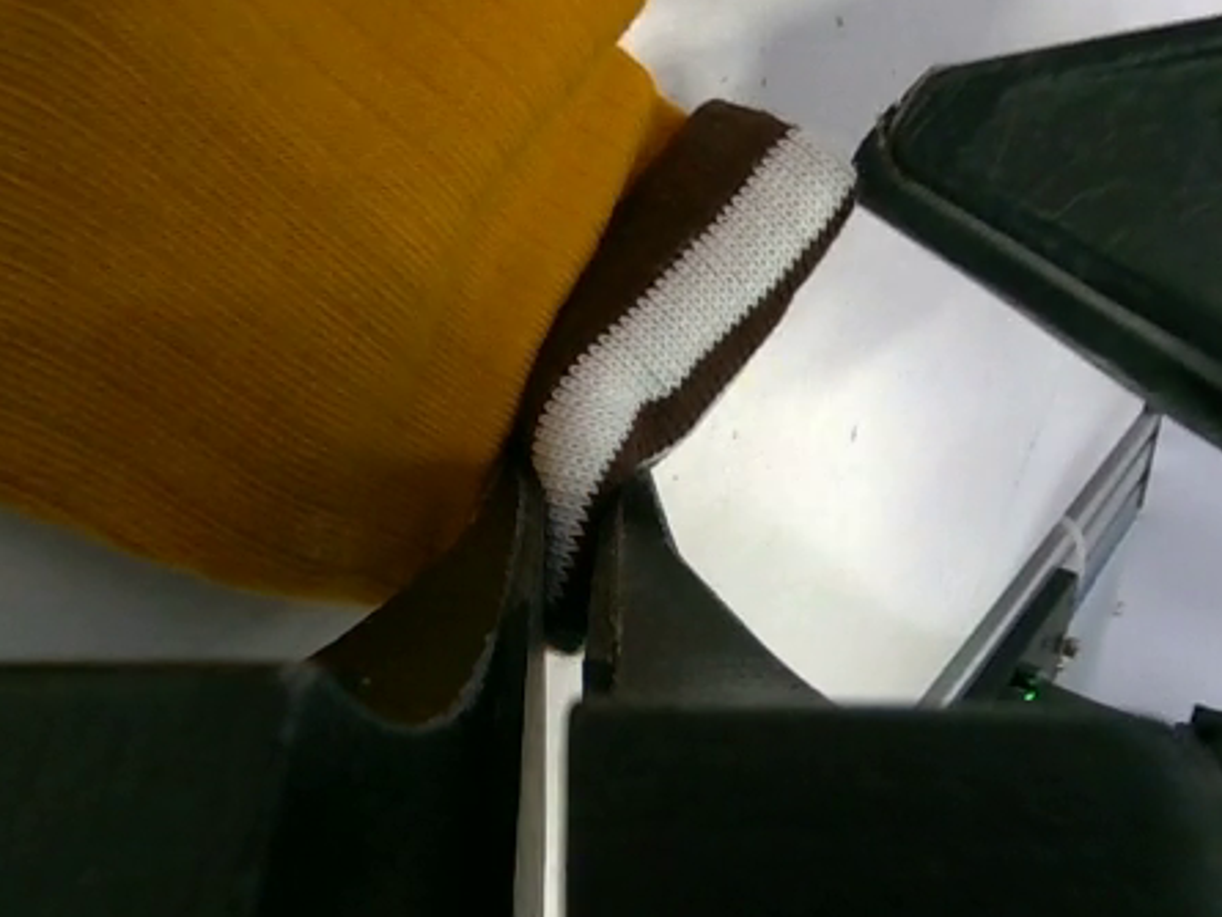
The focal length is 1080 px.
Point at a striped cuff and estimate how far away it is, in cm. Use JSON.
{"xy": [740, 204], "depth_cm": 13.8}
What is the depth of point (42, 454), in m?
0.095
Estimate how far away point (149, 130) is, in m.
0.093
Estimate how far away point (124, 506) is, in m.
0.102
